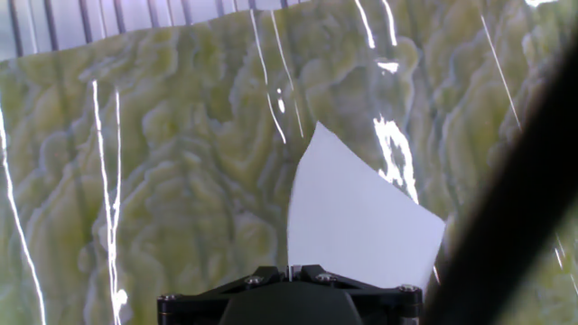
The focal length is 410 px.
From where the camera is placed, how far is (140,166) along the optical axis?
0.48 metres

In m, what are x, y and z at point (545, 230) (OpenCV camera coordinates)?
(0.323, 0.079, 0.522)

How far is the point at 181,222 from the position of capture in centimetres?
47.8

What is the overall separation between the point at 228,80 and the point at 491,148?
34.2cm

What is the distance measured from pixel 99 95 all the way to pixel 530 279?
573 mm

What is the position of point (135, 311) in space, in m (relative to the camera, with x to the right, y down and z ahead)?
(-0.180, 0.164, 0.467)

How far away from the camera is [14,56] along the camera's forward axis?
476 millimetres

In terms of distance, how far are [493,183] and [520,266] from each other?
110mm

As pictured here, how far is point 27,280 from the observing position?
458 mm

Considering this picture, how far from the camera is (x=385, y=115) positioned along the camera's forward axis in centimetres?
51.2

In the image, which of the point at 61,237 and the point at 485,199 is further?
the point at 485,199

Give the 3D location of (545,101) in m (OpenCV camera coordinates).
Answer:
(0.329, -0.087, 0.534)

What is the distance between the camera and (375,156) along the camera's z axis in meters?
0.51

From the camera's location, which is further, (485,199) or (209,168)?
(485,199)

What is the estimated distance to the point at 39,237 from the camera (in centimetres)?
46.2

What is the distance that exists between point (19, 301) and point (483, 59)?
2.058ft

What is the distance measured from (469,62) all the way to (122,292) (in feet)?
1.66

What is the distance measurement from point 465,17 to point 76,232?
1.787ft

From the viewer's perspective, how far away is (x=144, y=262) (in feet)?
1.55

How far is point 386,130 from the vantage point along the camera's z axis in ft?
1.68

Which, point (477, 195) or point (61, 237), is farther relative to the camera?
point (477, 195)
